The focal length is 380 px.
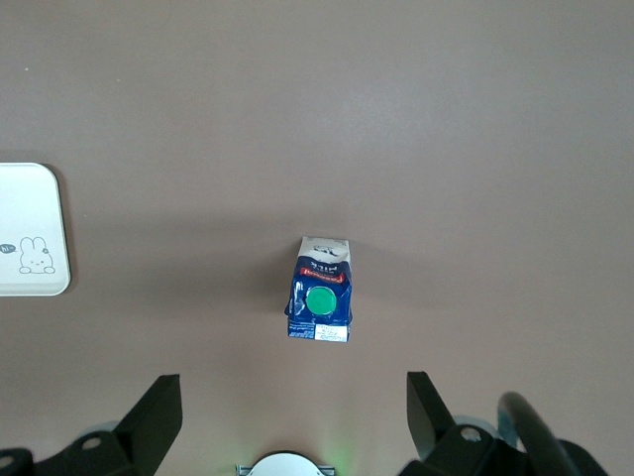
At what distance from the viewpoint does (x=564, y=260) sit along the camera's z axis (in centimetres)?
63.8

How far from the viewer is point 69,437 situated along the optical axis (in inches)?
28.18

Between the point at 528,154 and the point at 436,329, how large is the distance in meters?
0.325

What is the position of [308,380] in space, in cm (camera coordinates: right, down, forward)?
(-1.9, 25.3, 68.7)

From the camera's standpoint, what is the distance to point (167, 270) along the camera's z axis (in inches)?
25.42

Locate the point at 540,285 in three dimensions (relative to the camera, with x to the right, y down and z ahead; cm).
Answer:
(37.6, 7.7, 64.7)

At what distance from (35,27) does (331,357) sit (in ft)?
2.288

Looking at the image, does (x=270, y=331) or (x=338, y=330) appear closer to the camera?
(x=338, y=330)

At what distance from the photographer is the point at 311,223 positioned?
628 mm

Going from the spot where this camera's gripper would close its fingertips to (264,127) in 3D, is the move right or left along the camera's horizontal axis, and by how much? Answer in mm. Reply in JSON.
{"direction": "left", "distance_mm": 76}

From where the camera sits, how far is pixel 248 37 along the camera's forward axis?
1.869 ft

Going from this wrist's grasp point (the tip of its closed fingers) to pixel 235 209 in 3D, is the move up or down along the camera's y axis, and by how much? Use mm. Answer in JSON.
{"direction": "up", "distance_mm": 108}

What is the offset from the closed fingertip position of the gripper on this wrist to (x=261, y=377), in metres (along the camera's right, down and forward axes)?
(-0.094, 0.187, 0.523)

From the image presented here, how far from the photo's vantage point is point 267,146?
603 mm

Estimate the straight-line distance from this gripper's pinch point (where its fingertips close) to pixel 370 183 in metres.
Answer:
0.483

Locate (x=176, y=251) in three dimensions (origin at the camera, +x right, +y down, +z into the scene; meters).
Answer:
(-0.238, 0.020, 0.639)

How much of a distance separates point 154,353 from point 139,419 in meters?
0.629

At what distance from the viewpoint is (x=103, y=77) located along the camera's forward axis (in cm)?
58.3

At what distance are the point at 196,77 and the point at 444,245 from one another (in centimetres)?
47.3

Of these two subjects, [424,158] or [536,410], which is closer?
[424,158]

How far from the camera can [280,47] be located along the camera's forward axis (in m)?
0.572

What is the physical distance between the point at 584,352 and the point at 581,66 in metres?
0.478

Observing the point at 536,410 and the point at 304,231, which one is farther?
the point at 536,410

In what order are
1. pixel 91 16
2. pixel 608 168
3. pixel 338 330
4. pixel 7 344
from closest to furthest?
1. pixel 338 330
2. pixel 91 16
3. pixel 608 168
4. pixel 7 344

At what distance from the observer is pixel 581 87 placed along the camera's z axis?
58.1cm

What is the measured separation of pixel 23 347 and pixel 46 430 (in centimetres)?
17.1

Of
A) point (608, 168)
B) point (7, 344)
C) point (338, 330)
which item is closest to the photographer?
point (338, 330)
